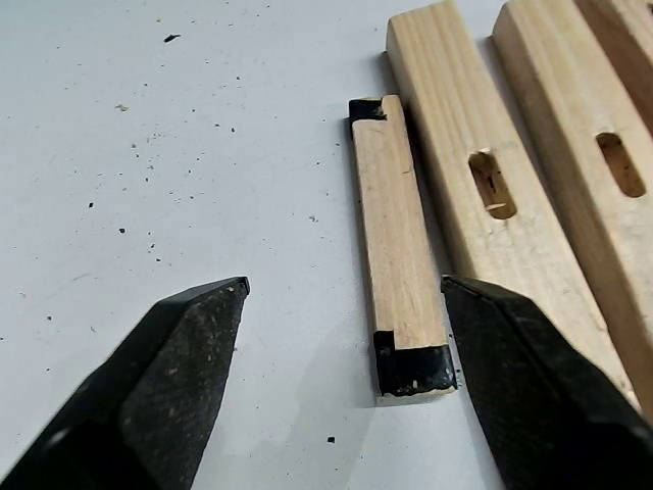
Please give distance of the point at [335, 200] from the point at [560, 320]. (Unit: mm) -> ~96 mm.
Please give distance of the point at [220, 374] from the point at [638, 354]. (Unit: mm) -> ~133 mm.
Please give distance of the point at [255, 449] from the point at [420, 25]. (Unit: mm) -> ~199 mm.
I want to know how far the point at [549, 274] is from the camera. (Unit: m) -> ~0.107 m.
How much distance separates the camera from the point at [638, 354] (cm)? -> ~10.2 cm.
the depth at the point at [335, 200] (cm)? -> ~14.1 cm.
